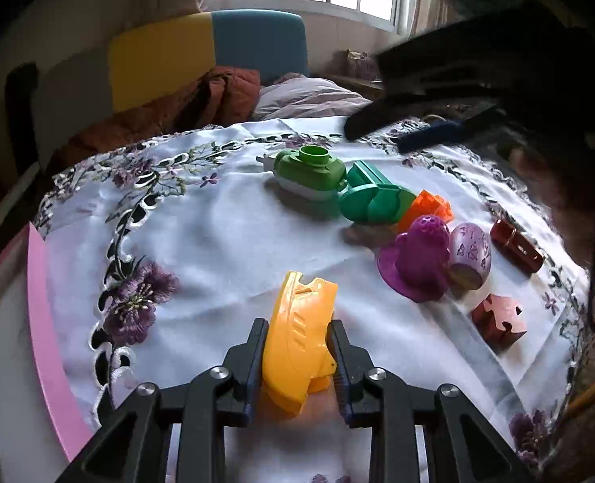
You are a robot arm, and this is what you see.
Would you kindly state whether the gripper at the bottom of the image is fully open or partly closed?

Partly closed

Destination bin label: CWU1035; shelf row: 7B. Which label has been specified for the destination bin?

CWU1035

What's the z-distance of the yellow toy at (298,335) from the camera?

97 mm

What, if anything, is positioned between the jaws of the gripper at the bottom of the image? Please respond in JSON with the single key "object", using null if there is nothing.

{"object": "yellow-orange plastic toy"}

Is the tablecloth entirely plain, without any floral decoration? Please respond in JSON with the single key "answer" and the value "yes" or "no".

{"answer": "no"}

